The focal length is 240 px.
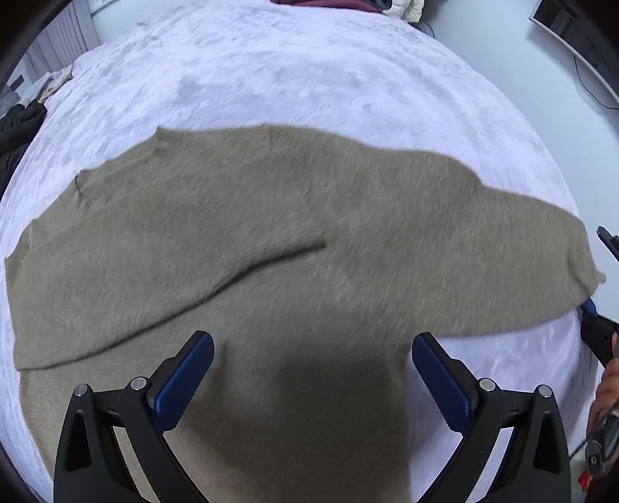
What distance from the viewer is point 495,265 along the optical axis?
0.401 feet

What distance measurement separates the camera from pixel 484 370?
4.04 inches

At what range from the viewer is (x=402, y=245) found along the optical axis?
4.97 inches

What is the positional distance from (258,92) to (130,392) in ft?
0.74

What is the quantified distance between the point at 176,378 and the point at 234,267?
6.9 cm

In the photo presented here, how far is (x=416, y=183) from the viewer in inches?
5.33

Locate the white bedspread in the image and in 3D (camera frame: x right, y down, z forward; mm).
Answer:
(310,77), at (-2, -173, 174)

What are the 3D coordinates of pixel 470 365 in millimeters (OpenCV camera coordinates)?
(91, 59, 105)

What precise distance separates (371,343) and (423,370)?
3.1cm

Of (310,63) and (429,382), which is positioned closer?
(429,382)

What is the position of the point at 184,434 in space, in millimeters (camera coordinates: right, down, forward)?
(-70, 95, 90)

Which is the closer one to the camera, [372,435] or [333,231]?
[372,435]

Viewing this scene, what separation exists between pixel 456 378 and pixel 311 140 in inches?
6.30

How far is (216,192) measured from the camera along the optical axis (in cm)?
13.9

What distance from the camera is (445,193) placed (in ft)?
0.44

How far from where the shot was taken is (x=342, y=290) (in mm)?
120

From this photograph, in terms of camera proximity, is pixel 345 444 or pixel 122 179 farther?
pixel 122 179

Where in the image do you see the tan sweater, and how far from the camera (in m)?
[271, 240], 0.129 m

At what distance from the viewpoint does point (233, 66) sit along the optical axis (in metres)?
0.18
